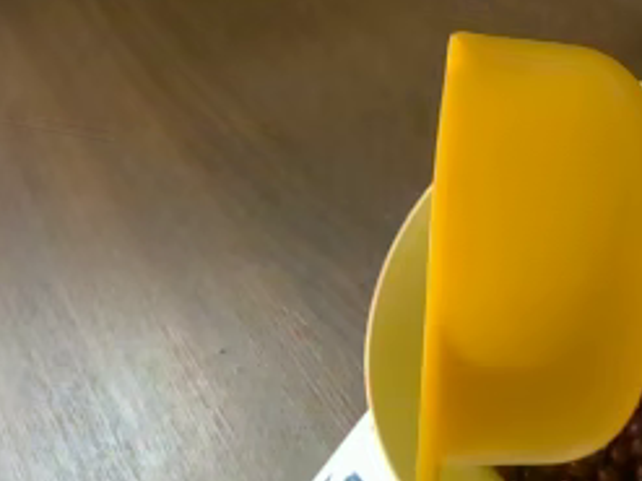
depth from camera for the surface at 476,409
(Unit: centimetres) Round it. Its depth is about 10 cm.
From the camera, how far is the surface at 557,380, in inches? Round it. The camera is 4 in from the surface at 557,380.
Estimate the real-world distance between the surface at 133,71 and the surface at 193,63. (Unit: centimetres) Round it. That's roughly 5 cm.
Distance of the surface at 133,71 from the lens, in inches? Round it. It's about 19 in away.
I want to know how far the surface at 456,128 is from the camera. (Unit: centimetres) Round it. It's roughly 10 cm from the lens.
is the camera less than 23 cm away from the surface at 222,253 nope
